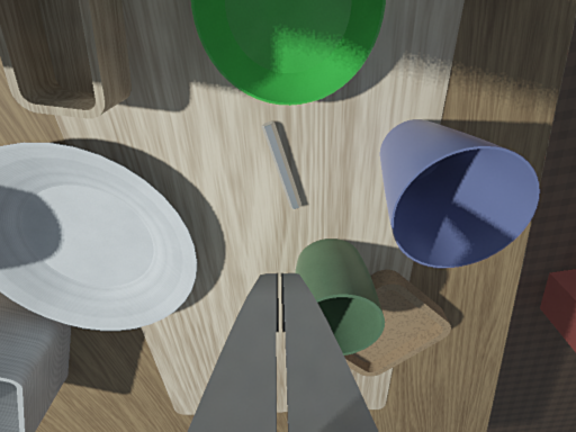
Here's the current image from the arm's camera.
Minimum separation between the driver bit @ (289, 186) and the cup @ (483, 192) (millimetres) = 61
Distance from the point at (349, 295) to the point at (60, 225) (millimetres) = 226
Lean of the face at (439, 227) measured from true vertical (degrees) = 9
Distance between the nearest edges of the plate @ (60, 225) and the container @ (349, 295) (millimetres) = 77
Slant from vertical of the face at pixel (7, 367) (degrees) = 0
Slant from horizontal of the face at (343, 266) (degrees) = 87
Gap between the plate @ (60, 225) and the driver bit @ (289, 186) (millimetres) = 76
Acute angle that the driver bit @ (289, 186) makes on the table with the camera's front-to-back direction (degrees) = 17
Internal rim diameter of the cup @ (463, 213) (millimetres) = 67
